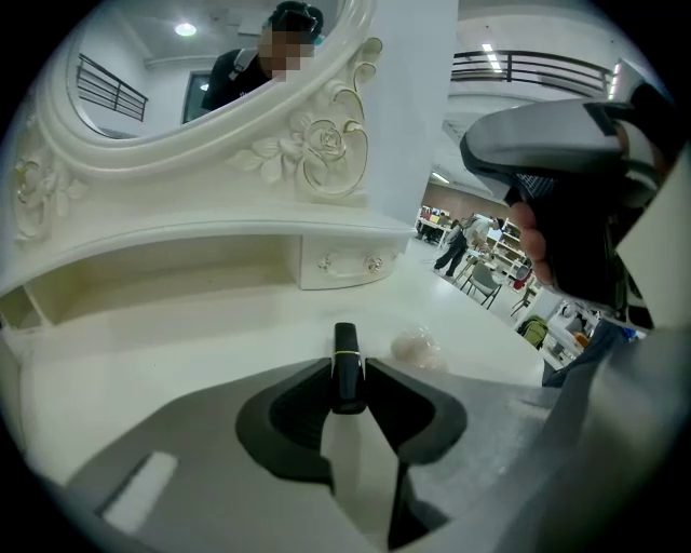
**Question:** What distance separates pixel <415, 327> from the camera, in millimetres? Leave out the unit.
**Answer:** 182

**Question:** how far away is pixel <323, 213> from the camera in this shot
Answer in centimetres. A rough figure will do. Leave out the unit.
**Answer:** 19

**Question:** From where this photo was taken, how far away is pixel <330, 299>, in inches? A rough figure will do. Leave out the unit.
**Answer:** 8

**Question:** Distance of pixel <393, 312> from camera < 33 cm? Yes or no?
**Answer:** yes

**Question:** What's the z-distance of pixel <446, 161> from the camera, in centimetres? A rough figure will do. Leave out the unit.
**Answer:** 299

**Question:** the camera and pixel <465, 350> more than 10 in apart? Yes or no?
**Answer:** no

